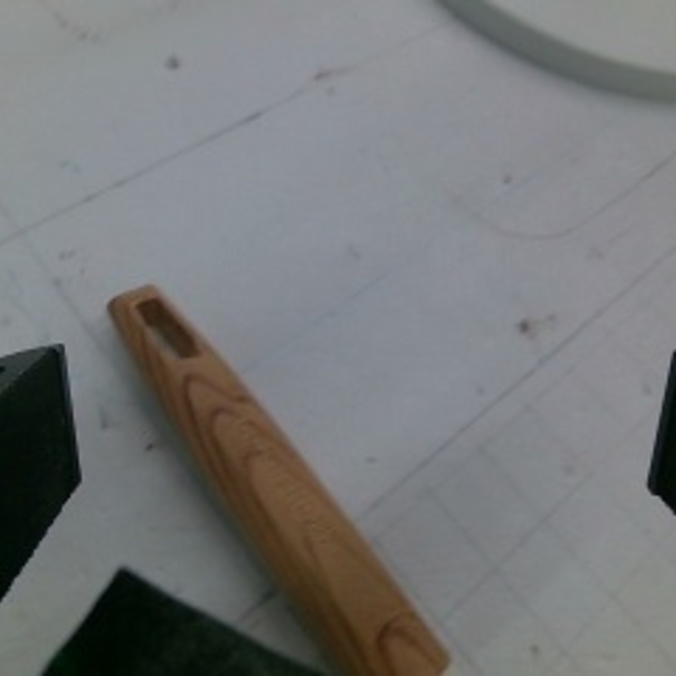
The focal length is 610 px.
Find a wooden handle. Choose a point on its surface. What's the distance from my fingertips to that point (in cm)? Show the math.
Where the fingertips would meet: pixel (353, 378), depth ~ 11.4 cm
Wooden handle: pixel (361, 618), depth ~ 12.6 cm
Forward = object depth - fingertip depth = 12.6 - 11.4 = 1.2 cm
Right of the fingertips ~ 0.3 cm
Down from the fingertips ~ 5.0 cm
Distance = sqrt(forward**2 + right**2 + down**2) = sqrt(1.2**2 + 0.3**2 + 5.0**2) = 5.2 cm
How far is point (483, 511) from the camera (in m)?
0.16
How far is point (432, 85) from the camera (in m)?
0.23
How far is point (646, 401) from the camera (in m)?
0.18
